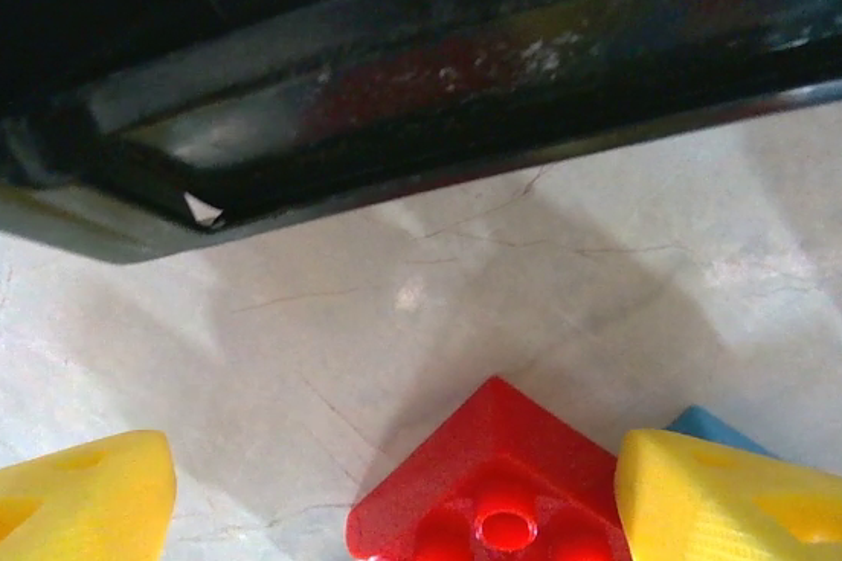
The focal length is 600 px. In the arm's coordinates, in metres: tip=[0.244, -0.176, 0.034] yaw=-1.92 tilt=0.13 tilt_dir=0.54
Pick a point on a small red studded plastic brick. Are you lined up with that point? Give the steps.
Small red studded plastic brick: pixel (498, 512)
Where the gripper would land: (404, 389)
Offset right in the image ≈ 0.016 m
Offset up in the image ≈ -0.004 m
Image right, in the arm's axes = (cos(yaw), sin(yaw)) = (cos(-1.92), sin(-1.92)) = (-0.342, -0.940)
Image up, in the arm's axes = (-sin(yaw), cos(yaw)) = (0.940, -0.342)
Move = offset right × image right + offset up × image up = 0.016 × (-0.342, -0.940) + (-0.004) × (0.940, -0.342) = (-0.009, -0.014) m
Target = tip + move = (0.244, -0.176) + (-0.009, -0.014) = (0.235, -0.190) m
Distance to move = √((-0.009)² + (-0.014)²) = 0.017 m
Lined up (within 0.02 m)? 0.017 < 0.02, so yes
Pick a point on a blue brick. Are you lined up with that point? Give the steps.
Blue brick: pixel (697, 424)
Where the gripper would land: (404, 389)
Offset right in the image ≈ 0.052 m
Offset up in the image ≈ -0.001 m
Image right, in the arm's axes = (cos(yaw), sin(yaw)) = (cos(-1.92), sin(-1.92)) = (-0.342, -0.940)
Image up, in the arm's axes = (-sin(yaw), cos(yaw)) = (0.940, -0.342)
Move = offset right × image right + offset up × image up = 0.052 × (-0.342, -0.940) + (-0.001) × (0.940, -0.342) = (-0.019, -0.049) m
Target = tip + move = (0.244, -0.176) + (-0.019, -0.049) = (0.225, -0.225) m
Distance to move = √((-0.019)² + (-0.049)²) = 0.053 m
Lined up (within 0.02 m)? 0.053 ≥ 0.02, so no
